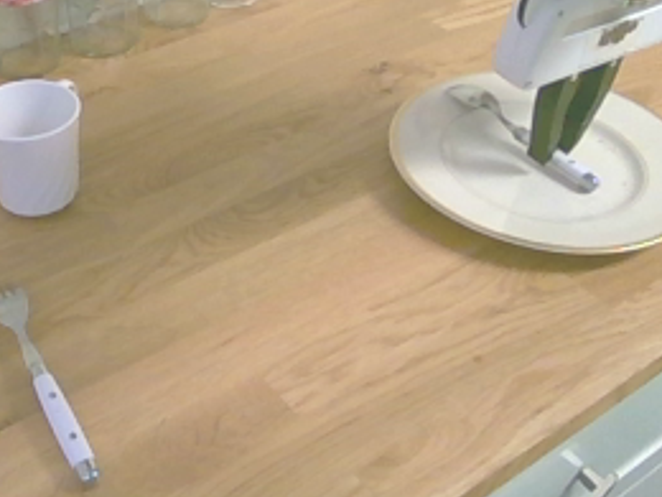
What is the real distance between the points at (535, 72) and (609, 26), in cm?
7.4
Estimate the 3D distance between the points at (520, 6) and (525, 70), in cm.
4.7
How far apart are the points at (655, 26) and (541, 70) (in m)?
0.128
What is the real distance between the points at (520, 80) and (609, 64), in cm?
11.7
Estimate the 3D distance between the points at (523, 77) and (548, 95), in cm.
9.1
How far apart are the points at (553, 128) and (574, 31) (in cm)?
10.7
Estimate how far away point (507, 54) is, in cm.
71.7
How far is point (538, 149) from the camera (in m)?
0.828
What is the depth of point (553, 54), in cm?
71.8
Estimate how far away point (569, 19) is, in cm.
70.8
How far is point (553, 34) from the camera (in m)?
0.703
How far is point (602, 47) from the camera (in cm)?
74.8
